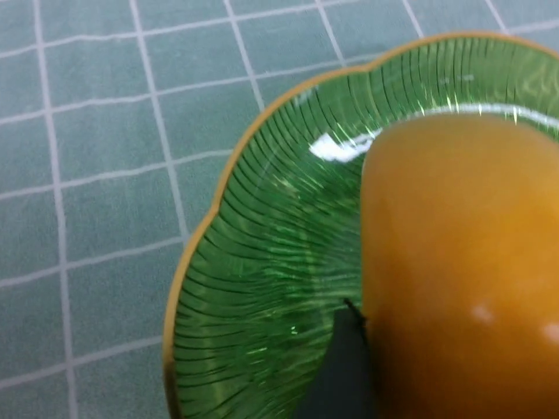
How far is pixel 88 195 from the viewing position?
0.236 metres

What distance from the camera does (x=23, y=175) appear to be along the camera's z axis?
9.39 inches

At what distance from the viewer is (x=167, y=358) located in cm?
16.3

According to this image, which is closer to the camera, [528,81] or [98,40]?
[528,81]

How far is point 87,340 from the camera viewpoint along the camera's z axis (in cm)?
20.7

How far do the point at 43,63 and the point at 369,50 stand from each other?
0.544ft

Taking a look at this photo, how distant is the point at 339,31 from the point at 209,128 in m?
0.095

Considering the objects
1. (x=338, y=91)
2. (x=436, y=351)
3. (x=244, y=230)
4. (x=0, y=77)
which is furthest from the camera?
(x=0, y=77)

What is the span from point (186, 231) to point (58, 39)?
0.128m

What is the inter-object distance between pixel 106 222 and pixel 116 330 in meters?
0.048

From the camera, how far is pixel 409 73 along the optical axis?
0.733ft

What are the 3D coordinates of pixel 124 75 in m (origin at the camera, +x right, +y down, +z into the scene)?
(-0.077, -0.066, 0.268)

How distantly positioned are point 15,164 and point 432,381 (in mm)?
217

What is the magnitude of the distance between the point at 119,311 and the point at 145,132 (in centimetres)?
8.7

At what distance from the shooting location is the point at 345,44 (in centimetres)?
28.6

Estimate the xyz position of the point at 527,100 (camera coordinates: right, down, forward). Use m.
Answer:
(0.111, -0.049, 0.232)

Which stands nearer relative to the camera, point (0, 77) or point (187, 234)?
point (187, 234)

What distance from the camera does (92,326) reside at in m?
0.209

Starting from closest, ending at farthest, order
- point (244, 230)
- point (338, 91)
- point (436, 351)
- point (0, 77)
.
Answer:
1. point (436, 351)
2. point (244, 230)
3. point (338, 91)
4. point (0, 77)

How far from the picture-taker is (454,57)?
0.229 meters

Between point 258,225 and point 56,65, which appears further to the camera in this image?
point 56,65

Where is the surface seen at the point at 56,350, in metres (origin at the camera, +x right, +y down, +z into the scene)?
(-0.084, 0.054, 0.204)

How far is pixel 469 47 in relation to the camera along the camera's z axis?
0.230 m
